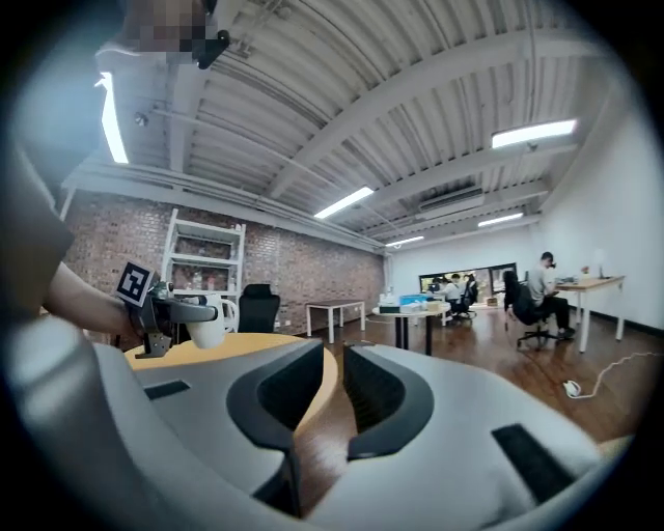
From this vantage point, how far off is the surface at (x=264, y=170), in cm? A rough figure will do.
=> 222
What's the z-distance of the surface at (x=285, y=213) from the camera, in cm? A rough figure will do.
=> 288
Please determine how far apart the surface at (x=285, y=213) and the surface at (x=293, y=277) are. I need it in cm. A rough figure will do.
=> 131
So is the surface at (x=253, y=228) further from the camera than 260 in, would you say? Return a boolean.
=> False
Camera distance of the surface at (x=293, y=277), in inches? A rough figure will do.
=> 128
